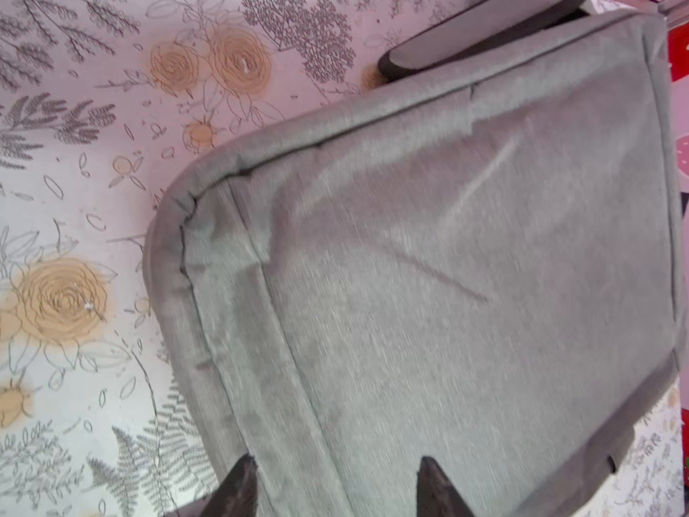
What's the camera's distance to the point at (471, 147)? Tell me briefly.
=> From where the picture was taken, the point at (471, 147) is about 0.191m away.
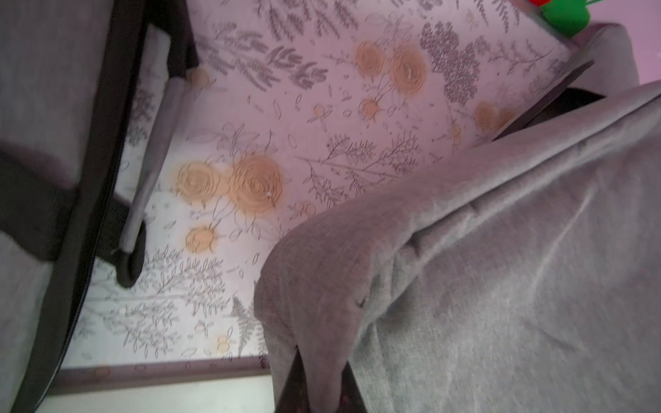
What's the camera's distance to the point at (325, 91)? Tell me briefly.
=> From where the picture was taken, the point at (325, 91) is about 0.195m away.
